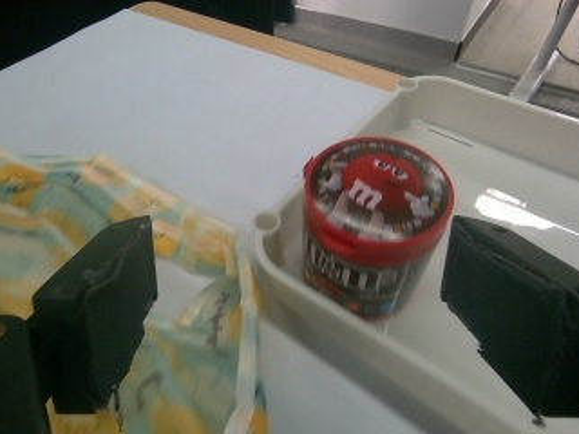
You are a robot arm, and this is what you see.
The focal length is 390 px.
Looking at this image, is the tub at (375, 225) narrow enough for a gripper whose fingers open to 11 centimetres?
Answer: yes
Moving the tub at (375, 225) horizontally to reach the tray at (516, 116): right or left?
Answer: right
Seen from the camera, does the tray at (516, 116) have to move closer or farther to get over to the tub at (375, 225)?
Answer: closer
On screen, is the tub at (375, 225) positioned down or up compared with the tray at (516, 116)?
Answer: down
